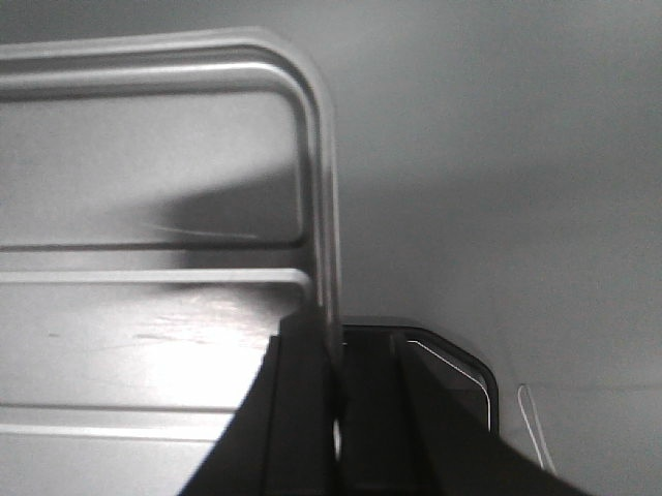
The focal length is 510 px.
<question>From the camera's point of view, is the spot at pixel column 156, row 368 or the spot at pixel column 454, row 422 farther away?</question>
<answer>The spot at pixel column 156, row 368</answer>
<question>From the camera's point of view, is the spot at pixel column 72, row 129 or the spot at pixel column 454, row 301 farther away?</question>
<answer>The spot at pixel column 454, row 301</answer>
<question>From the camera's point of view, is the spot at pixel column 414, row 424 or the spot at pixel column 521, row 284 farther away?</question>
<answer>The spot at pixel column 521, row 284</answer>
<question>how about the spot at pixel column 18, row 462, is it farther than 4 inches from the camera
True or false?</question>
<answer>True</answer>
<question>What is the Euclidean distance between the spot at pixel column 521, row 284 and the spot at pixel column 414, row 424? Round it.</question>
<answer>About 38 inches</answer>
<question>how far is it the spot at pixel column 156, row 368 to the spot at pixel column 72, row 129
Round it.</question>
<answer>About 3 inches</answer>
